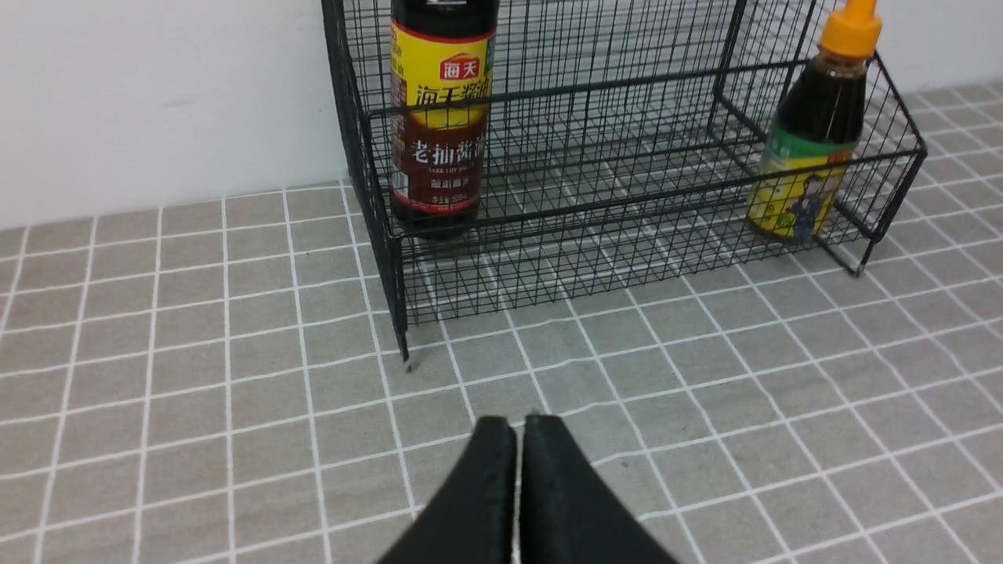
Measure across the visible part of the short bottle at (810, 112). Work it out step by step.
True size ≈ 5.4 cm
Edges: (781, 102), (861, 132)
Apparent size = √((861 − 781)² + (132 − 102)²) = 85 px
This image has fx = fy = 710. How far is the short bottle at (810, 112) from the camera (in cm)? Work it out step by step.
Depth = focal length × true size / apparent size = 710 × 5.4 / 85 = 45.1 cm
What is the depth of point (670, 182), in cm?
63.7
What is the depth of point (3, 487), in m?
0.396
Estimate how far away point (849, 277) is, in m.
0.551
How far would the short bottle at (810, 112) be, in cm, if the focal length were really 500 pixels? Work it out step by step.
Depth = focal length × true size / apparent size = 500 × 5.4 / 85 = 31.8 cm
